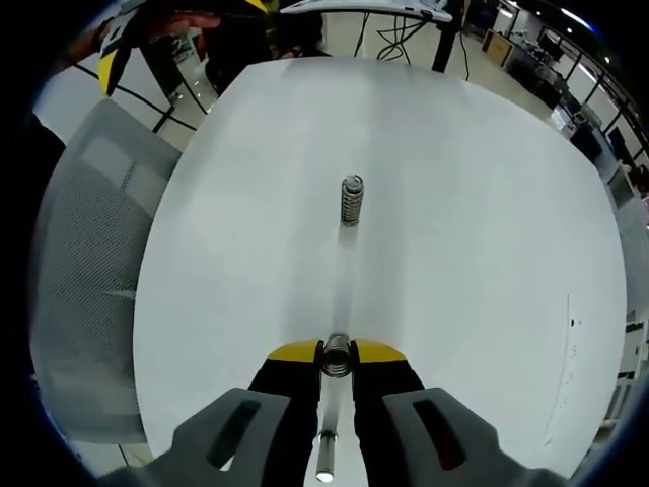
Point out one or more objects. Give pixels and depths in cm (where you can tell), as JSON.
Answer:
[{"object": "coil", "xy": [337, 363], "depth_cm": 10.3}, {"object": "metal pin", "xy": [325, 446]}]

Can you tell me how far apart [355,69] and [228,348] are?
17.48 inches

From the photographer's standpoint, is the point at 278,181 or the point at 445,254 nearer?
the point at 445,254

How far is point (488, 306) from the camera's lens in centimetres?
16.2

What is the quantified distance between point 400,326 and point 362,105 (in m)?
0.272

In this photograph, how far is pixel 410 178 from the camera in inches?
8.02

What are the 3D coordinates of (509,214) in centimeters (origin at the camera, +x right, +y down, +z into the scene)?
(21.2, -4.1, 19.2)

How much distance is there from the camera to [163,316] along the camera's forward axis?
0.533ft

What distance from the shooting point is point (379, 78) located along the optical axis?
0.271m

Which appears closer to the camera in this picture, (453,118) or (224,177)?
(224,177)

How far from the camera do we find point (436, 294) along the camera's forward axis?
0.168m

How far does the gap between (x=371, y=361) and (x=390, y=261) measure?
106 millimetres

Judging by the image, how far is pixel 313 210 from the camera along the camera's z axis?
19.3 centimetres

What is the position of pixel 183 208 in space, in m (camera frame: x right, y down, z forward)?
(-0.172, -0.046, 0.199)

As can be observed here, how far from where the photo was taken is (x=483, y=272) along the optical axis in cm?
17.2

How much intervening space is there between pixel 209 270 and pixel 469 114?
16.62 inches

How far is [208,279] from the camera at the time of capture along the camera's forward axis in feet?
0.572

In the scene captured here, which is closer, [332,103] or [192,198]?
[192,198]
